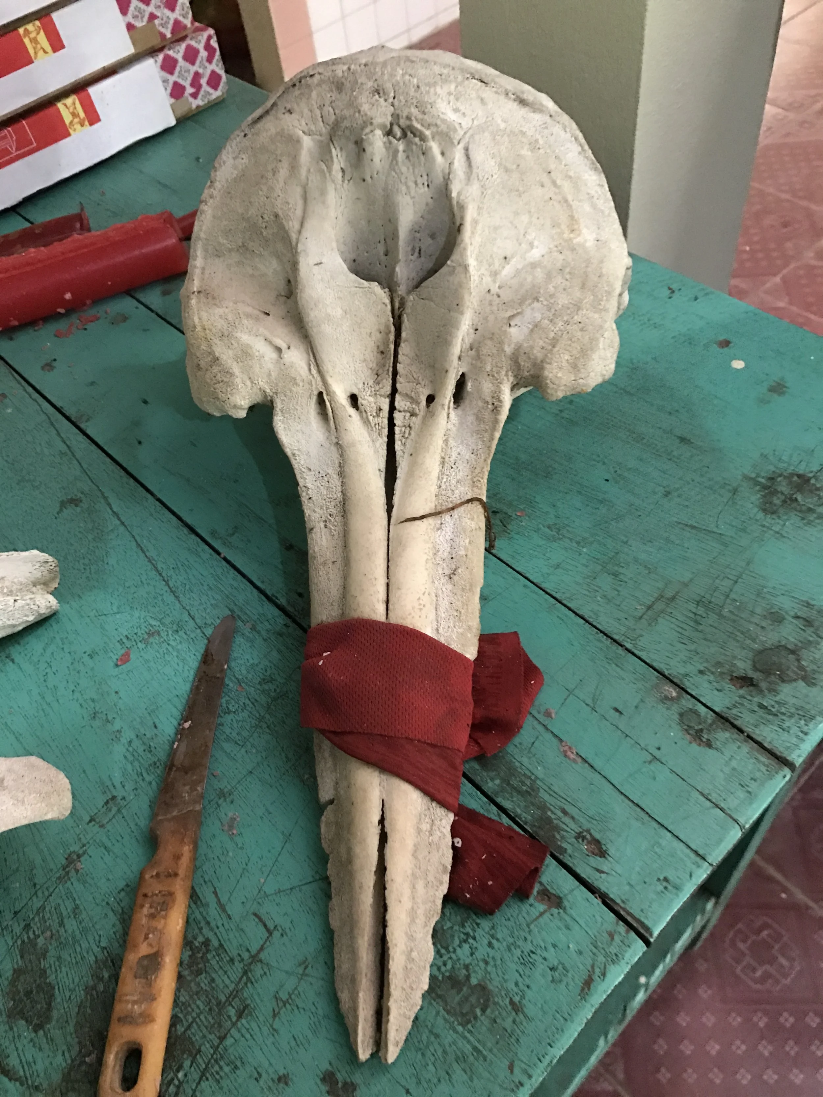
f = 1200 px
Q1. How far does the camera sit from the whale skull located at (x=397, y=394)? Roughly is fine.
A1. Seen from the camera, the whale skull located at (x=397, y=394) lies at a depth of 58cm.

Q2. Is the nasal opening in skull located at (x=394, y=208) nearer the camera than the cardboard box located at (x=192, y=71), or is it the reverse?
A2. Checking the nasal opening in skull located at (x=394, y=208) against the cardboard box located at (x=192, y=71), the one with less depth is the nasal opening in skull.

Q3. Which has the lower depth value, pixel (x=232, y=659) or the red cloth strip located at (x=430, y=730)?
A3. Between pixel (x=232, y=659) and the red cloth strip located at (x=430, y=730), the one more in the foreground is the red cloth strip located at (x=430, y=730).

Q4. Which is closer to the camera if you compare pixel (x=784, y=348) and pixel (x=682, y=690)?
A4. Comparing how far pixel (x=784, y=348) and pixel (x=682, y=690) are from the camera, the nearer is pixel (x=682, y=690).

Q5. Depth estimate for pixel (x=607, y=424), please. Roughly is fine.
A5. Pixel (x=607, y=424) is at a depth of 68cm.

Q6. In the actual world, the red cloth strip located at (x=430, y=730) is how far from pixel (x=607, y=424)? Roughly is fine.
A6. A string stretched from the red cloth strip located at (x=430, y=730) to pixel (x=607, y=424) would measure 25cm.

